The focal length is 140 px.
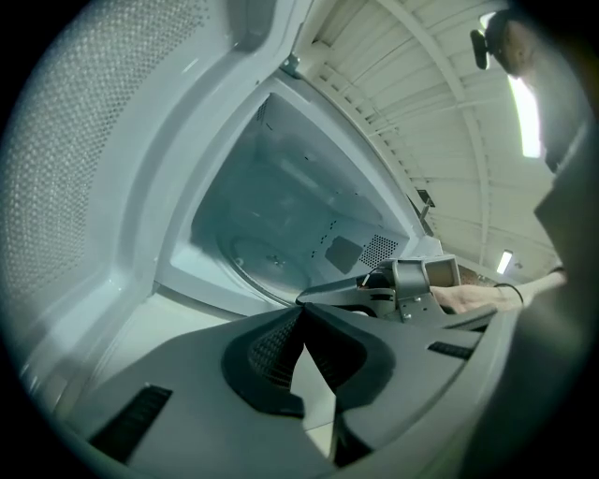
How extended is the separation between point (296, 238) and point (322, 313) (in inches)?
12.92

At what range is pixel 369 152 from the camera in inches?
5.19

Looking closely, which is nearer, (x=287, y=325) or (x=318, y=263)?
(x=287, y=325)

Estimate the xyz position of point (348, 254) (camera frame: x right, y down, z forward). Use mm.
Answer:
(107, 39, 314)

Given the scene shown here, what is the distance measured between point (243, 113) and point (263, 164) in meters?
0.246

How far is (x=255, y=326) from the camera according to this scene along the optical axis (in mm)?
69

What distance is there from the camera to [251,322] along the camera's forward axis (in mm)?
74

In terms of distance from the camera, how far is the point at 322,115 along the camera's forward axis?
4.09 inches

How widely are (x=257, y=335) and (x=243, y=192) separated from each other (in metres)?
0.323

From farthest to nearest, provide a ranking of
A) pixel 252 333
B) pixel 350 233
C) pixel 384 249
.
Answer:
1. pixel 350 233
2. pixel 384 249
3. pixel 252 333

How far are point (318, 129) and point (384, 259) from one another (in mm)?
231

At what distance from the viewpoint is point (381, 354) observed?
0.148 feet

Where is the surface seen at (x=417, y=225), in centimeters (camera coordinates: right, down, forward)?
(20.3, -2.1, 20.7)

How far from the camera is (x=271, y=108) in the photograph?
0.348 ft

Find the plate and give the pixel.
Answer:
[267,267]

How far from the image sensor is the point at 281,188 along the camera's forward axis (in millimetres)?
347

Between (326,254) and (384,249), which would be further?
(326,254)

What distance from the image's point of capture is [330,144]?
0.122 m
